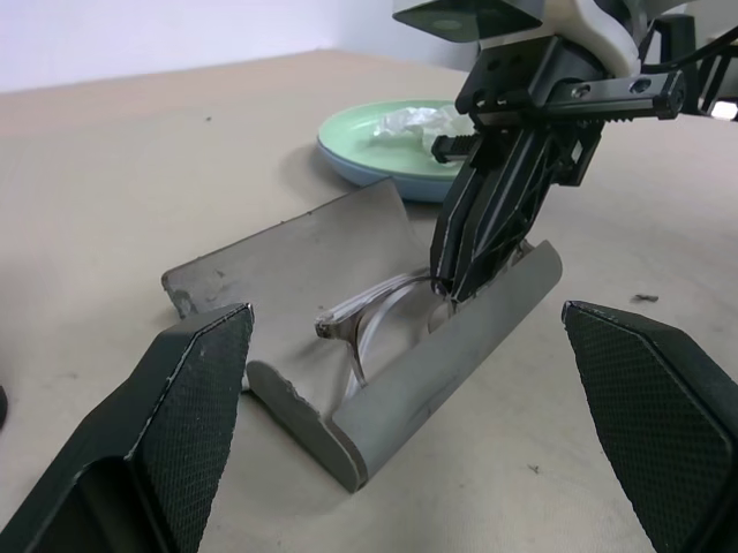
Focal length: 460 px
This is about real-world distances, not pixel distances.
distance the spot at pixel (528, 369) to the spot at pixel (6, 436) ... 21 cm
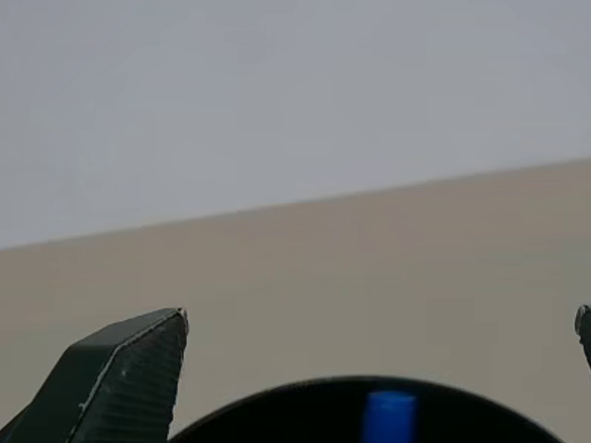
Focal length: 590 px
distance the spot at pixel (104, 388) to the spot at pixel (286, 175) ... 58 cm
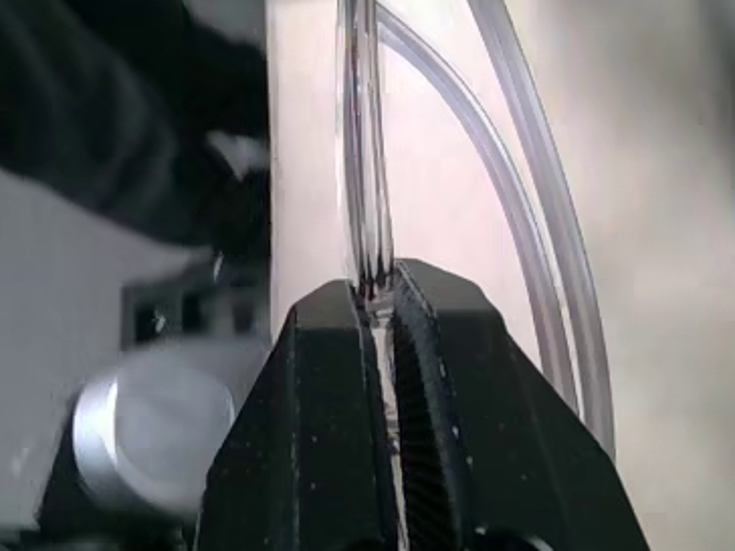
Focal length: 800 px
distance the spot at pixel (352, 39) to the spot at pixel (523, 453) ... 7 cm
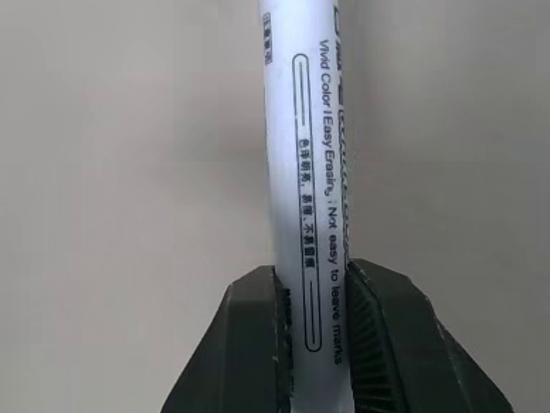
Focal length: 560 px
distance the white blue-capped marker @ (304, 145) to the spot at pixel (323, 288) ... 2 cm
